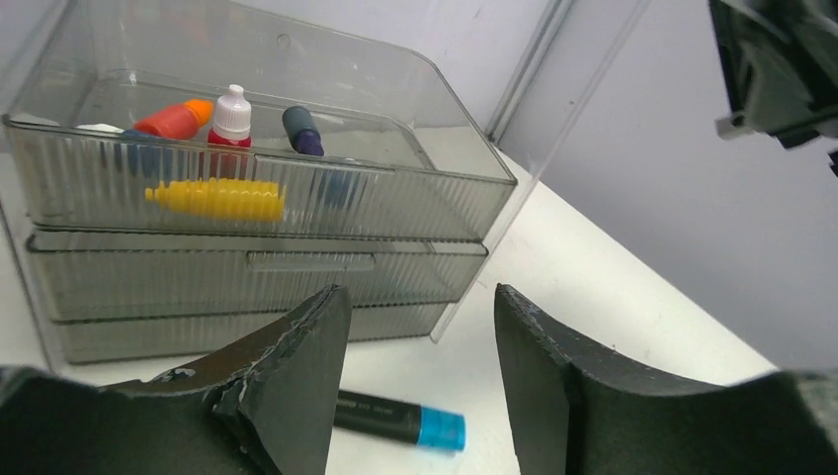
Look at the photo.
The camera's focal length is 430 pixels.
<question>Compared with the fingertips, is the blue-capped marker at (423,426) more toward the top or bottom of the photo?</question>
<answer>bottom</answer>
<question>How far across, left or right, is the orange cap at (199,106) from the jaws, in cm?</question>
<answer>14.2 to the left</answer>
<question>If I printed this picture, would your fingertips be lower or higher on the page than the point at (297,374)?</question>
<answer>higher</answer>
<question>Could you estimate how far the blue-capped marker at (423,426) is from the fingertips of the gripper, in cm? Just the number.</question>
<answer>16.6</answer>
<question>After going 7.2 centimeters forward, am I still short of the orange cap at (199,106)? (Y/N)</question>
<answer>Y</answer>
